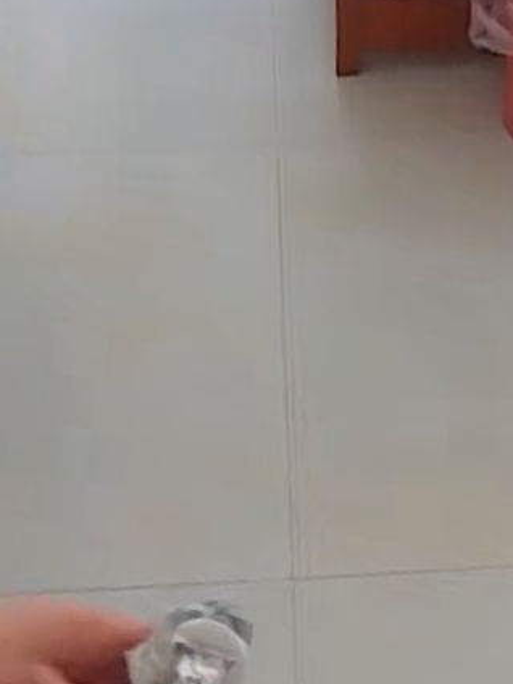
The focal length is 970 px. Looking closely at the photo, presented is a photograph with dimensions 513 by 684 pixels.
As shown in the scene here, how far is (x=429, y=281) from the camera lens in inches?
80.77

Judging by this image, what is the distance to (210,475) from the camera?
1.65 metres

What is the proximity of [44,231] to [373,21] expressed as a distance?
2.234 ft

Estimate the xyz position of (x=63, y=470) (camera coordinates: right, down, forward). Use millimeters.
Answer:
(-320, 214, 1635)

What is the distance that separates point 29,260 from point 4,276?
0.165 feet

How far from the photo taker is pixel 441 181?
1.87 metres

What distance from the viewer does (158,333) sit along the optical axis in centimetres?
166.4

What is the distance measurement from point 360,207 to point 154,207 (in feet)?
1.71

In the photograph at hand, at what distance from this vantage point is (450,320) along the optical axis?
6.833 ft

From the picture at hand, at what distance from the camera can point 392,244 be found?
2030mm

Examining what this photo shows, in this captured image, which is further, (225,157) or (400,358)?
(400,358)

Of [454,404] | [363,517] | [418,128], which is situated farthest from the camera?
[454,404]

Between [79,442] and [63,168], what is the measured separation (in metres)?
0.48

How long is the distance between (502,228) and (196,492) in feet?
2.59

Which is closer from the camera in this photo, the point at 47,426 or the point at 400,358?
the point at 47,426

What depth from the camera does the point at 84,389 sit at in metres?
1.66

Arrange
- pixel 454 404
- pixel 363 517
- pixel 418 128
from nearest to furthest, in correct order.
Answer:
pixel 363 517, pixel 418 128, pixel 454 404

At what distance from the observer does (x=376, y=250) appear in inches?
81.72

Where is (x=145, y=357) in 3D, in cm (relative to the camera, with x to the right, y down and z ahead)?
(-18.7, 2.6, 166.1)

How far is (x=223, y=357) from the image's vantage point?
1.65m

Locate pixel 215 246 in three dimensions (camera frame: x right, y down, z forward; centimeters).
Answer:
(-6.9, -16.2, 165.2)

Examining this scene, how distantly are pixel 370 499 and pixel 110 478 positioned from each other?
437 millimetres
